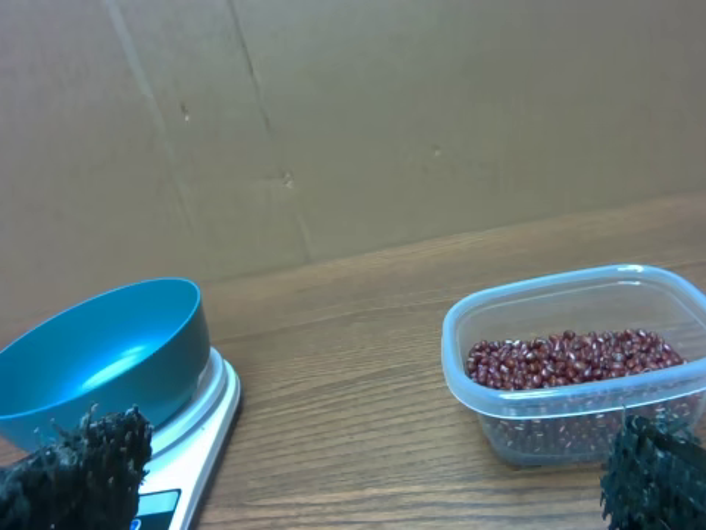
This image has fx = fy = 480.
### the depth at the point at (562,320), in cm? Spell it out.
Thirty-three centimetres

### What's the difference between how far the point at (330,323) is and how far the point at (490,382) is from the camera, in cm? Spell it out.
Twenty centimetres

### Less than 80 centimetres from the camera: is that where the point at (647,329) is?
Yes

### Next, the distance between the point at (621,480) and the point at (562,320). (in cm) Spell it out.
Twenty-six centimetres

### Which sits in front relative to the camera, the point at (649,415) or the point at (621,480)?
The point at (621,480)

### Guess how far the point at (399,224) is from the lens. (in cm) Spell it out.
Sixty-two centimetres

